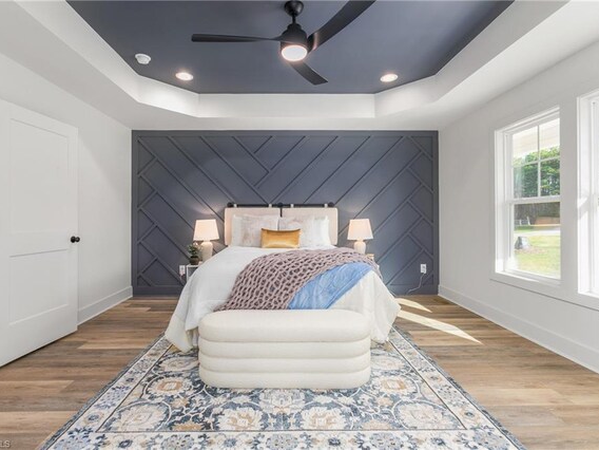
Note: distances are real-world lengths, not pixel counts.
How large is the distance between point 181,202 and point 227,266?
94.5 inches

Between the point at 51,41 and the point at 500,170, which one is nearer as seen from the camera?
the point at 51,41

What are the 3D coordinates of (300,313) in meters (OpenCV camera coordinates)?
(0.00, 0.60, 2.13)

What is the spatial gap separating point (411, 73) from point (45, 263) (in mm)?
4094

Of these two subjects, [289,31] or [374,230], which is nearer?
[289,31]

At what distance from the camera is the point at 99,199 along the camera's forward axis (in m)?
3.80

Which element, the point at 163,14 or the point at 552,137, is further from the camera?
the point at 552,137

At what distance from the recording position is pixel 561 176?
8.51ft

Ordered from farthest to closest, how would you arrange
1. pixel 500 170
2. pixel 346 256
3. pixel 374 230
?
1. pixel 374 230
2. pixel 500 170
3. pixel 346 256

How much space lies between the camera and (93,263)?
3.68 metres

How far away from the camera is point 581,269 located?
2.43 metres

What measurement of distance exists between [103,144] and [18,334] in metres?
2.32

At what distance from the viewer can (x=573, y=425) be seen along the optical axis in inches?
66.3

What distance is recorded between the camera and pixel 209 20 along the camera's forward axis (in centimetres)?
250

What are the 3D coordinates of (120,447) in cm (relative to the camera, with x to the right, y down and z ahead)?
(-87, 108, 153)

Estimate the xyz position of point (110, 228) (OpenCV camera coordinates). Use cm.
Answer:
(-241, 5, 401)

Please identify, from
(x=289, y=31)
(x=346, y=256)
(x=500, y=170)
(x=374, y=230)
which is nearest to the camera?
(x=289, y=31)

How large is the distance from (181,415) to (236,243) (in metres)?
2.47

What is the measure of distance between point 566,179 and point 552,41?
41.5 inches

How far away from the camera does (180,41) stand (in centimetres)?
280

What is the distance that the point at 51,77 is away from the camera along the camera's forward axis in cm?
289

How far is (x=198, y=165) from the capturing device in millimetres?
4551

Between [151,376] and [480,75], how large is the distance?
367cm
